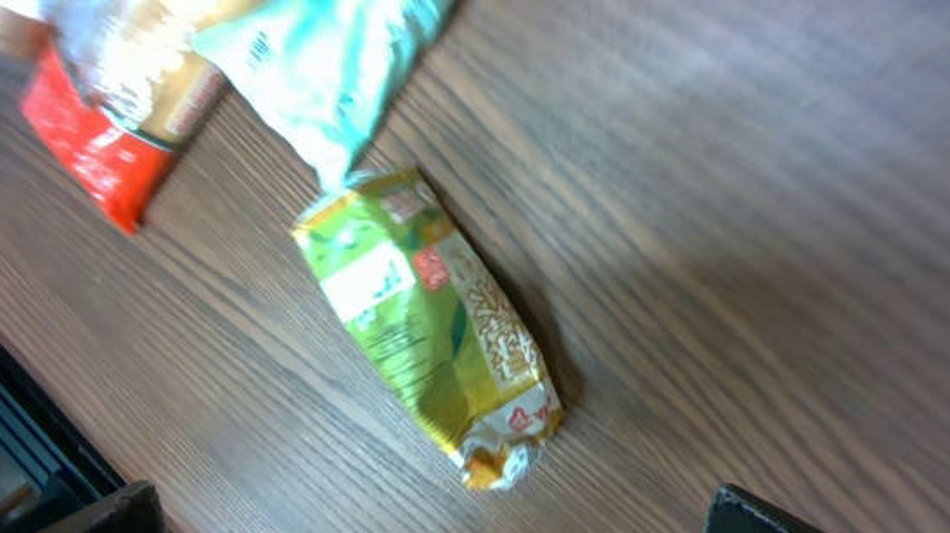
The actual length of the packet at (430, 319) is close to 13cm.
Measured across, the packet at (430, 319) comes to 6cm.
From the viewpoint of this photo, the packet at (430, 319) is 22cm away.
